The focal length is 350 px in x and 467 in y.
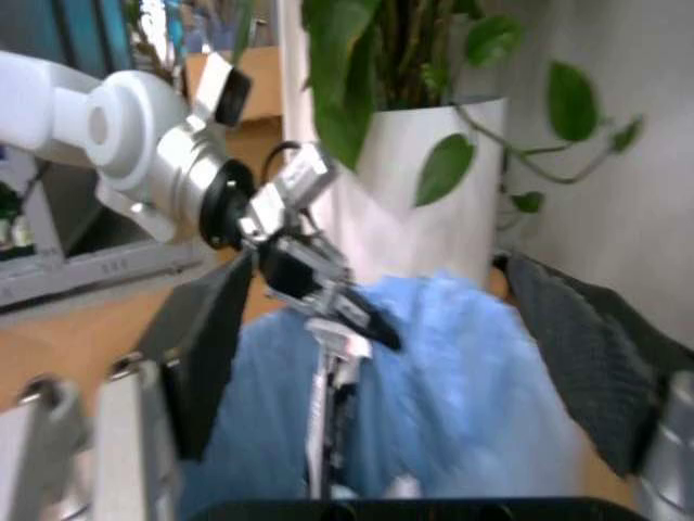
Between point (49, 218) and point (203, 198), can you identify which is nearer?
point (203, 198)

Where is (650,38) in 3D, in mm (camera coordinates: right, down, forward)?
(585, -322, 664)

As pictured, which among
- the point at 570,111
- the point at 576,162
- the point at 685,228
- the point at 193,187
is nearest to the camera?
the point at 193,187

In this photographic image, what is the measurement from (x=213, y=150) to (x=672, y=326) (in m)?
0.873

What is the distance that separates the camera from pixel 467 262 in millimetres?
711

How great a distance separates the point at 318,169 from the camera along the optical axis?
0.304 meters

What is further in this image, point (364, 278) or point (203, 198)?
point (364, 278)

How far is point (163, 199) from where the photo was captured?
337 millimetres

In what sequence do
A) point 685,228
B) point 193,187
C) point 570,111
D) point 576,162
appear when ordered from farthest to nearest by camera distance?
point 576,162
point 685,228
point 570,111
point 193,187

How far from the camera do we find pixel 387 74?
0.606 m

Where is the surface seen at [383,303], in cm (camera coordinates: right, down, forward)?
(3.5, 2.7, 31.5)

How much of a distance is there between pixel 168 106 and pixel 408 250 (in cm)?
46.6

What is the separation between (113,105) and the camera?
317mm

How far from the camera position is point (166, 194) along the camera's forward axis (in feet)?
1.086

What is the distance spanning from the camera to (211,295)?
0.298 ft

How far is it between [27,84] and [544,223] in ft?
3.398

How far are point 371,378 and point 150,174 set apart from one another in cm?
25.5

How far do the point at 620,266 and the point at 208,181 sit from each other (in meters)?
0.868

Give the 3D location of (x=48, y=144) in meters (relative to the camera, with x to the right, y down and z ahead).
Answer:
(-0.314, -0.093, 0.365)

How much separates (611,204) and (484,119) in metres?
0.391

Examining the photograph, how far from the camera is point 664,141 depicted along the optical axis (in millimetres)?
666

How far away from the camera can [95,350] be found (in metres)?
0.838
